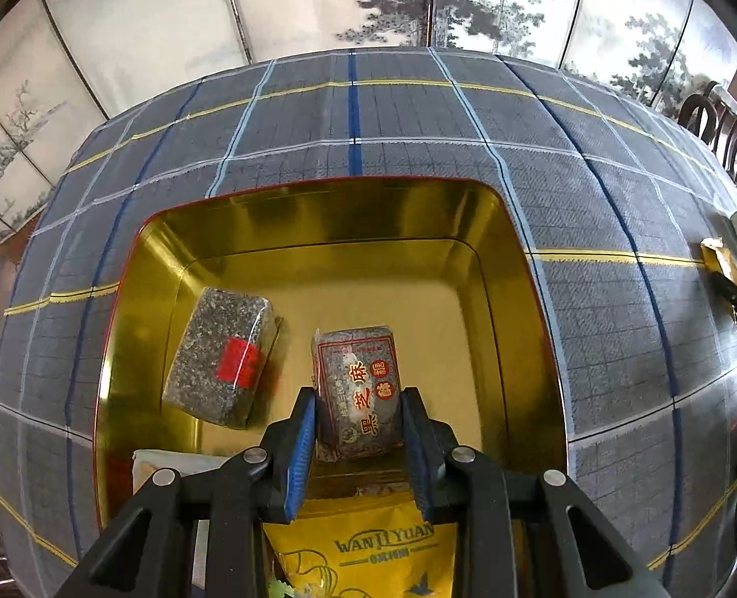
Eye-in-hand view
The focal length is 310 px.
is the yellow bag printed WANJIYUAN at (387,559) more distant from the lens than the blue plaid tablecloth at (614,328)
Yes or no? no
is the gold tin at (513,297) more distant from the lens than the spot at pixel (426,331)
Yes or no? no
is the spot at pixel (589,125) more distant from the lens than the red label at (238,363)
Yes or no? yes
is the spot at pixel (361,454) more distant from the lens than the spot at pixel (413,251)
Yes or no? no
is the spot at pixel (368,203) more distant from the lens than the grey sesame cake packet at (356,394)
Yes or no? yes
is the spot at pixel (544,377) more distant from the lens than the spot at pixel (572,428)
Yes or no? no
